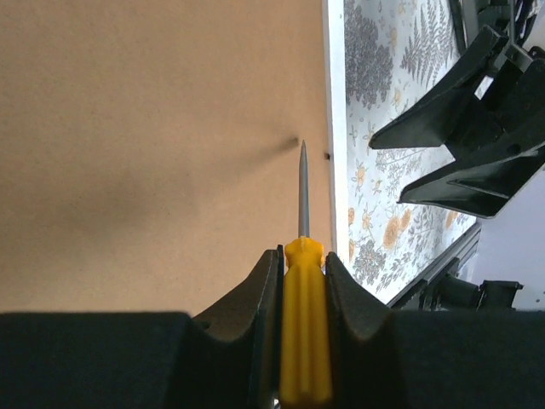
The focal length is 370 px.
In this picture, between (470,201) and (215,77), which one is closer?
(215,77)

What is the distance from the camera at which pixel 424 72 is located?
401mm

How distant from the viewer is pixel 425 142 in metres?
0.30

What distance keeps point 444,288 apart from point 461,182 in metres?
0.47

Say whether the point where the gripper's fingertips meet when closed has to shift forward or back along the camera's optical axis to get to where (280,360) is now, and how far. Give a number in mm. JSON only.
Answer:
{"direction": "back", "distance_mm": 60}

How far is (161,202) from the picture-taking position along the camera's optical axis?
0.17 meters

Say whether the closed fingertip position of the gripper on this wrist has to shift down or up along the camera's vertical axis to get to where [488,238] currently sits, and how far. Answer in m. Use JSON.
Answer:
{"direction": "down", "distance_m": 0.066}

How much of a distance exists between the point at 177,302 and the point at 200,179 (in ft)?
0.21

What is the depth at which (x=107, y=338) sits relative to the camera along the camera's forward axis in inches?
1.35

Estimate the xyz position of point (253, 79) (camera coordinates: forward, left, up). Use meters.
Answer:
(0.192, 0.009, 0.064)

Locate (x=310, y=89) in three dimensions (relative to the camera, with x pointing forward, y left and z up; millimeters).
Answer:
(228, -24, 72)

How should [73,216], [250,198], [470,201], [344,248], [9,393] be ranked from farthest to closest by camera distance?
[344,248]
[470,201]
[250,198]
[73,216]
[9,393]

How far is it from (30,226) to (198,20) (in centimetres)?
10.5

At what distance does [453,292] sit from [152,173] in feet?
2.06

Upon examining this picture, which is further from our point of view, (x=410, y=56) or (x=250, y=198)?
(x=410, y=56)

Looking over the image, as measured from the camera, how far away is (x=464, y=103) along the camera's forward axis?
278 mm

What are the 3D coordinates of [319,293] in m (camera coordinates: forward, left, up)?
(0.109, -0.014, -0.027)

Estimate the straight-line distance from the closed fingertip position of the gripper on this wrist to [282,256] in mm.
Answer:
18

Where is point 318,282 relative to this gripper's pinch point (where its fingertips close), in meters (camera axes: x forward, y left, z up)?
(-0.034, -0.001, -0.004)

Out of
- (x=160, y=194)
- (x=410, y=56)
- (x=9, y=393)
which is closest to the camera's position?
(x=9, y=393)

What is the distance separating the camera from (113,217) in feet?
0.51

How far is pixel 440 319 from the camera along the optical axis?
0.03 m

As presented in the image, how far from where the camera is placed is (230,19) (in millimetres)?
173

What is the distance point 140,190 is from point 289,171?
9.8 cm

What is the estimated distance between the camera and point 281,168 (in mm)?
225

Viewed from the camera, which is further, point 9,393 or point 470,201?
point 470,201
